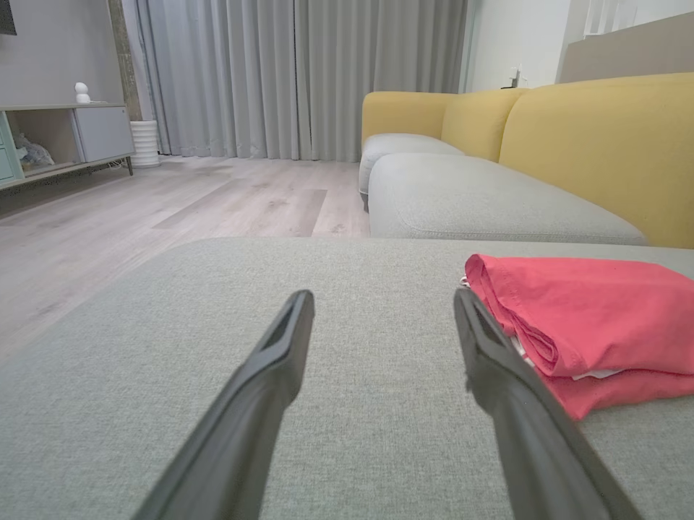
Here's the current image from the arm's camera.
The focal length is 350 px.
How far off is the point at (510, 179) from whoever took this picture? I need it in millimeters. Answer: 1011mm
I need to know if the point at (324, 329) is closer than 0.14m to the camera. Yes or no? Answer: No
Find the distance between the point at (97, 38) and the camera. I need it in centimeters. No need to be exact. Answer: 285cm
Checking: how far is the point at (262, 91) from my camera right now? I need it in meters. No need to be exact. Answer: 3.62m
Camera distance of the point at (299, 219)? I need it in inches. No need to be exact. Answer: 72in
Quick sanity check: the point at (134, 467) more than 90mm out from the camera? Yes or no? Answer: Yes
